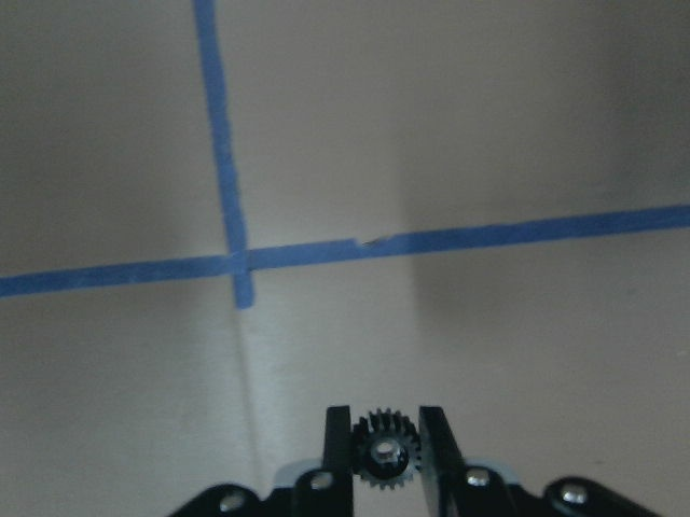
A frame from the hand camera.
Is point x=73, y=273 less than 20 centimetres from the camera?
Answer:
No.
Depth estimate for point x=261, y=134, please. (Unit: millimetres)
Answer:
Around 226 millimetres.
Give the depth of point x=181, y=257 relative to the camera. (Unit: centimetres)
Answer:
Somewhere near 23.4 centimetres.
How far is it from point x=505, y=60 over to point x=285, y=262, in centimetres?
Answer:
~13.1 centimetres
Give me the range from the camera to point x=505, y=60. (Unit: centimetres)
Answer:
Estimated at 21.7 centimetres.
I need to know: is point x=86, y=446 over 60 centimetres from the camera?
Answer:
No.
